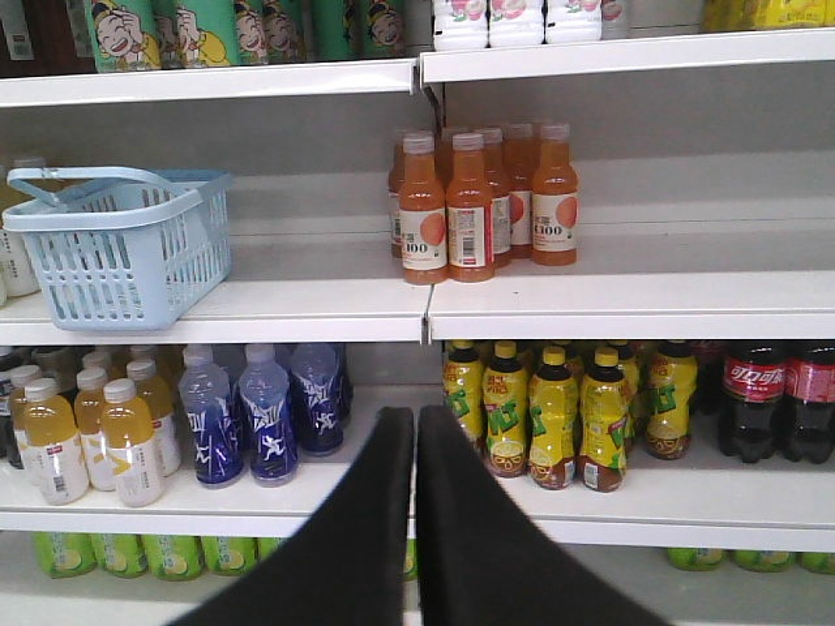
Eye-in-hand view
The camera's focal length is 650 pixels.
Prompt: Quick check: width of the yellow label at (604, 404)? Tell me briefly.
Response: About 5.4 centimetres, judging by the image.

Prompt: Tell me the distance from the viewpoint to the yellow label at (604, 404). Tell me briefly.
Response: Roughly 86.5 centimetres.

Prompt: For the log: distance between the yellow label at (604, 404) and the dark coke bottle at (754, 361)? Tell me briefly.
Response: Best guess: 22.7 centimetres.

